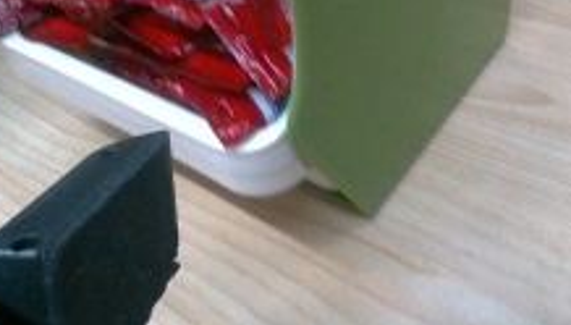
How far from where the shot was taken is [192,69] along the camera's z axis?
16.1 cm

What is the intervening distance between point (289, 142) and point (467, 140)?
0.328 ft

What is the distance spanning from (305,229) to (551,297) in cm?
8.2

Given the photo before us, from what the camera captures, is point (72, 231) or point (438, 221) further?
point (438, 221)

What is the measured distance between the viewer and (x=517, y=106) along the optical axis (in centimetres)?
22.1

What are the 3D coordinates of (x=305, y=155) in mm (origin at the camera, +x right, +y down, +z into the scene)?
(5, -2, 142)

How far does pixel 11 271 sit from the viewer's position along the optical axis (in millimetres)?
65

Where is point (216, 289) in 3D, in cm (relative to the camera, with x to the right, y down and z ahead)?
(-2.1, 4.0, 18.7)

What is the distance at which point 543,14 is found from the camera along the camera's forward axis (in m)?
0.259

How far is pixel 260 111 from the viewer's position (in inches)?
5.73

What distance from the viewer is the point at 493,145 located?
0.684ft

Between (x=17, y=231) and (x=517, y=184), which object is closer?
(x=17, y=231)

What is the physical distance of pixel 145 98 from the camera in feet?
0.544

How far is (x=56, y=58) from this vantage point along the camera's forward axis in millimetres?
184

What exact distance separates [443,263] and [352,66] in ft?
0.245

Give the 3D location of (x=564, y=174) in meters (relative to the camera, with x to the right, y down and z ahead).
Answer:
(0.099, 0.004, 0.193)

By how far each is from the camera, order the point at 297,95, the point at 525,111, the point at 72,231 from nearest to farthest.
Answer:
the point at 72,231 → the point at 297,95 → the point at 525,111

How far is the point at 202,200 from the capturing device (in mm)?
215

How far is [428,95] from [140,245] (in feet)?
0.445

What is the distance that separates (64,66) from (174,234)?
0.357 ft

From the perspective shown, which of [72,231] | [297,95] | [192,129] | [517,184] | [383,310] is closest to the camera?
[72,231]

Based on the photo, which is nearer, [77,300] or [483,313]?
[77,300]

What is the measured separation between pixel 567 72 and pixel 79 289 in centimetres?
22.1
